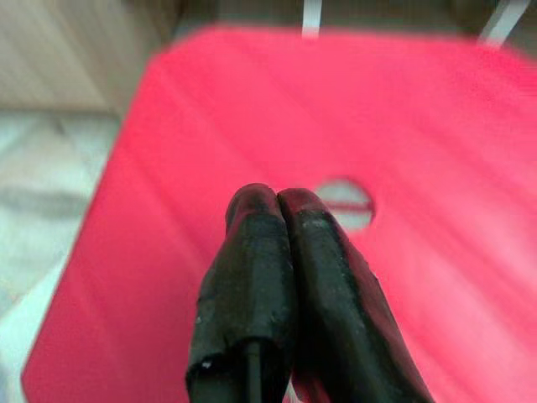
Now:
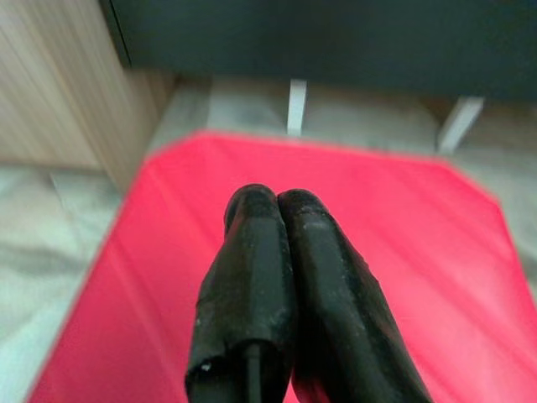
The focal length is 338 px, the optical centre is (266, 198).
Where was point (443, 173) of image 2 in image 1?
[500, 55]
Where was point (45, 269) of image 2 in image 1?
[67, 214]
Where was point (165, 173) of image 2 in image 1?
[171, 75]
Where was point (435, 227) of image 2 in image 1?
[492, 115]
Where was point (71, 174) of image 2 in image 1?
[81, 119]
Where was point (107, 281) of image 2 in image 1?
[115, 190]
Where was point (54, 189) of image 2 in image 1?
[66, 135]
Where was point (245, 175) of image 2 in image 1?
[262, 71]
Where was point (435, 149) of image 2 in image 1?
hidden
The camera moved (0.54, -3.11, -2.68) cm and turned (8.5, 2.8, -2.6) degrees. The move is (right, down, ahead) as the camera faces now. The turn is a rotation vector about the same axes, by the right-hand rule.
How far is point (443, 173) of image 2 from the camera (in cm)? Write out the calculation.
In image 1: (500, 55)
Lens distortion: small
With the camera's turn undone = (500, 55) rotated by (-8.5, -2.8, 2.6) degrees = (471, 124)
Parallax in y = 124 - 173 = -49 px
Pixels from centre = 124 - 198 = -74 px
Depth = (focal length * move down - pixels from centre * move ahead) / parallax = (338 * (-3.11) - (-74) * (-2.68)) / (-49) = (-1051.18 - 198.32) / (-49) = -1249.5 / (-49) = 25.5 cm
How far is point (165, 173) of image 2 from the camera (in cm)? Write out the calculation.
In image 1: (171, 75)
Lens distortion: small
With the camera's turn undone = (171, 75) rotated by (-8.5, -2.8, 2.6) degrees = (162, 124)
Parallax in y = 124 - 173 = -49 px
Pixels from centre = 124 - 198 = -74 px
Depth = (focal length * move down - pixels from centre * move ahead) / parallax = (338 * (-3.11) - (-74) * (-2.68)) / (-49) = (-1051.18 - 198.32) / (-49) = -1249.5 / (-49) = 25.5 cm
